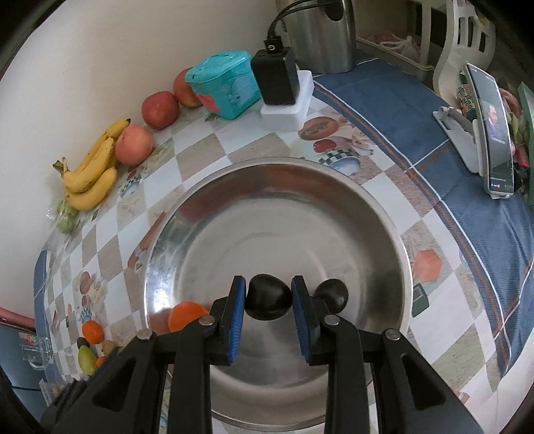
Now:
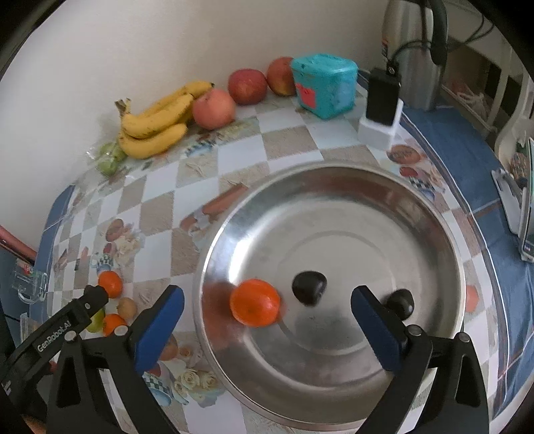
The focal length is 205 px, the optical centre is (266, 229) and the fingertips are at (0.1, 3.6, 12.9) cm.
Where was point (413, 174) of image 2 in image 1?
[331, 146]
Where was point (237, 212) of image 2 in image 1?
[156, 244]
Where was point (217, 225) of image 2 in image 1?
[146, 260]
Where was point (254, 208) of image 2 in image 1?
[171, 236]
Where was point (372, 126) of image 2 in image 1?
[273, 111]
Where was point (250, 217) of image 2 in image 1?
[172, 243]
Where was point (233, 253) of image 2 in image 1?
[166, 281]
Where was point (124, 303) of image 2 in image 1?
[106, 345]
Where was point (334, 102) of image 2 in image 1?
[235, 100]
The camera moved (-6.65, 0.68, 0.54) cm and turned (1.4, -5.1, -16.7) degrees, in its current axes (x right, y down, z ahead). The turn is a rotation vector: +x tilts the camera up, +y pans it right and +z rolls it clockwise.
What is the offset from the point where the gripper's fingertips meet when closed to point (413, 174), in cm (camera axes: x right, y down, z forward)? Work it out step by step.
Same point in image 1: (331, 146)
Lens distortion: too large to triangulate
Depth ≈ 19.9 cm
Right of the camera ≈ 18.3 cm
Down from the camera ≈ -6.8 cm
Offset = (right, down, depth) - fingertips = (18.3, -6.8, 19.9) - (0.1, 3.6, 12.9) = (18.2, -10.4, 7.0) cm
Between the fingers? no
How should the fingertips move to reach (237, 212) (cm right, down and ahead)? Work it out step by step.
Same point in image 1: (156, 244)
Lens distortion: too large to triangulate
Depth ≈ 19.0 cm
Right of the camera = (x - centre x) * depth / focal length = (237 - 266) * 19.0 / 205 = -2.7 cm
Down from the camera = (y - centre y) * depth / focal length = (212 - 229) * 19.0 / 205 = -1.6 cm
Offset = (right, down, depth) - fingertips = (-2.7, -1.6, 19.0) - (0.1, 3.6, 12.9) = (-2.8, -5.2, 6.1) cm
Between the fingers? no
